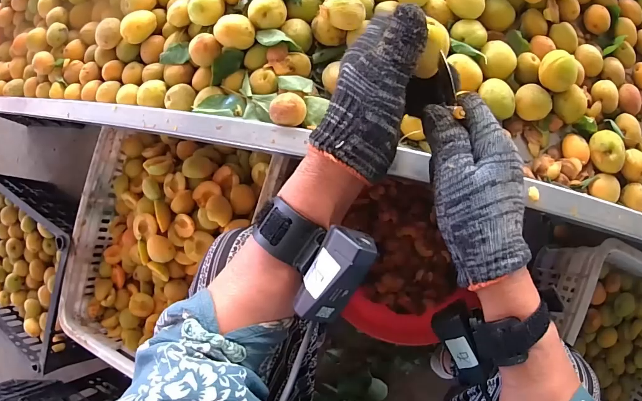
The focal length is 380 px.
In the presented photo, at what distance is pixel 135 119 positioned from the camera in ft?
1.306

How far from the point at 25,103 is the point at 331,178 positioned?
507 millimetres

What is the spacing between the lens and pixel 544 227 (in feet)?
2.339

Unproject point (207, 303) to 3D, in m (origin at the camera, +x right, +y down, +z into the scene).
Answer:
(-0.087, 0.080, 0.280)

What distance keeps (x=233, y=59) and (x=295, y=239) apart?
0.245 m

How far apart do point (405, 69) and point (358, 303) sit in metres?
0.392

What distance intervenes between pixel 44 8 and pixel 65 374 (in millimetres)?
986

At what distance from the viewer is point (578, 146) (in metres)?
0.336

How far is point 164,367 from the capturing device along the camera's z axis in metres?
0.243

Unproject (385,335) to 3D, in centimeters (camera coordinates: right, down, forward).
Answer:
(9.1, 18.2, 49.6)

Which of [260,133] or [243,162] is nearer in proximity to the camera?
[260,133]

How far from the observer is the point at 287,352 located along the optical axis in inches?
14.48

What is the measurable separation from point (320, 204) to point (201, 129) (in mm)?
182

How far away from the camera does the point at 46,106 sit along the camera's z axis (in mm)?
433

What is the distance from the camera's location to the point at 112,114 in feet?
1.339

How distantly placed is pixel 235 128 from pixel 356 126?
6.75 inches

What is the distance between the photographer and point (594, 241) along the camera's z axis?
2.109ft

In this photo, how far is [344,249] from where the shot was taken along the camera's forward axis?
0.242 metres

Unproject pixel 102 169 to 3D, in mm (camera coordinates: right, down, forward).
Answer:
(-402, -61, 626)
